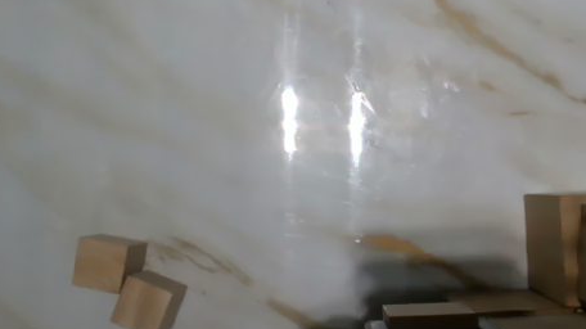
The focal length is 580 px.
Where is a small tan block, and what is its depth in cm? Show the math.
Pixel: (111, 255)
Edge pixels: (104, 291), (114, 236)
Size in pixels = √((114 - 104)² + (291 - 236)²) = 56 px
True size ≈ 3.3 cm
Depth = focal length × true size / size in pixels = 580 × 3.3 / 56 = 34.2 cm
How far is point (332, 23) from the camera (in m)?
0.36
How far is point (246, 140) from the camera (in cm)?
37.0
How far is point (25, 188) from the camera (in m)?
0.38
